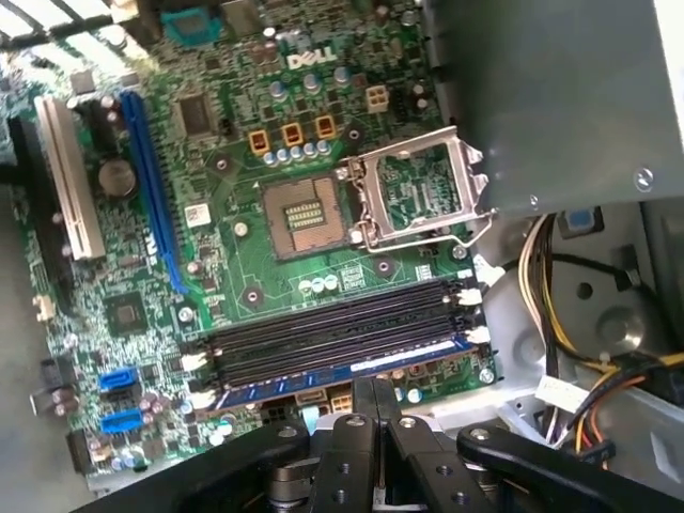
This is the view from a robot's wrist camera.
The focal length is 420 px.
<question>Estimate the distance from the camera to the spot at (19, 164). A rough figure will do. Reply in plain English.</question>
<answer>Around 23 cm.</answer>
<question>what is distance between the spot at (56, 350) and the spot at (528, 312)
A rough figure will do. Reply in plain English.</question>
<answer>It comes to 27 cm.</answer>
<question>The spot at (109, 199) and the spot at (19, 164): distance? A rough figure will do. Reply in plain English.</question>
<answer>Just about 5 cm.</answer>
<question>Please report the distance between the lens and the spot at (528, 312). A rough figure will do. Reply in plain English.</question>
<answer>I'd say 25 cm.</answer>
